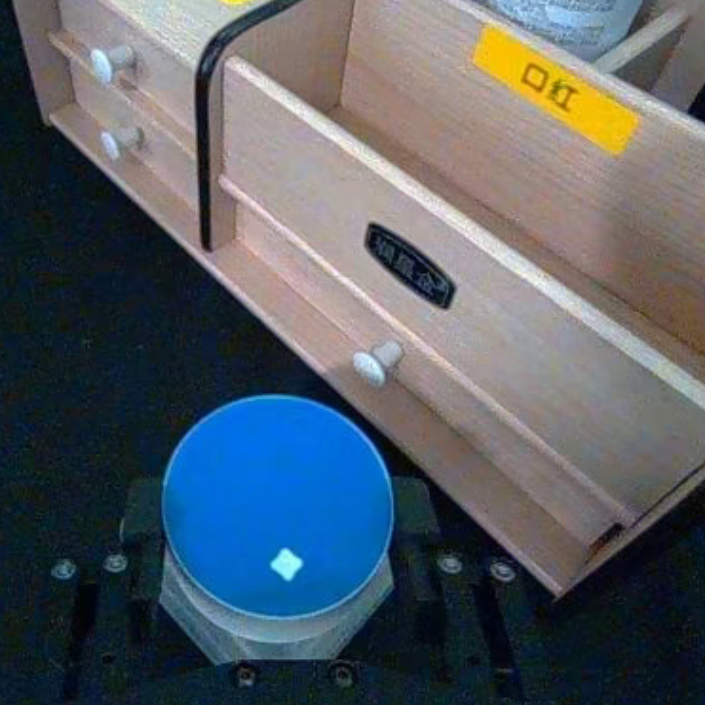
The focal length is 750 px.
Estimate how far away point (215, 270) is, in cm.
27.8
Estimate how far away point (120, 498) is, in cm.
22.7
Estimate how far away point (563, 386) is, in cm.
17.7
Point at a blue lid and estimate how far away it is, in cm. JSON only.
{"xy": [278, 508], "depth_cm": 15.2}
